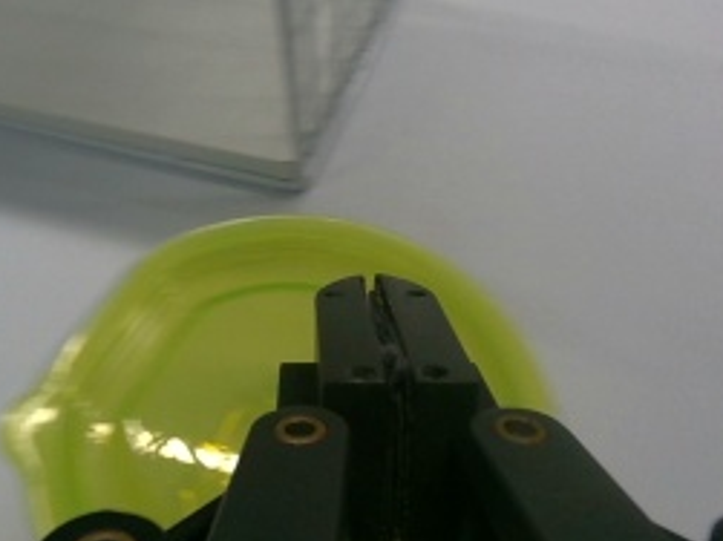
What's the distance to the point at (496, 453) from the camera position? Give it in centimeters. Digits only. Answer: 7
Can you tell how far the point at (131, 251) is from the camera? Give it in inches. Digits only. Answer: 9
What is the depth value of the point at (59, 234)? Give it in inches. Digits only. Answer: 9
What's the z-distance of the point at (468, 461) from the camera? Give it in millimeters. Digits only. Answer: 70
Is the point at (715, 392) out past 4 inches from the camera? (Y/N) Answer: Y
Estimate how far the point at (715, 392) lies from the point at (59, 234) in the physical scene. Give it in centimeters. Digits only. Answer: 24
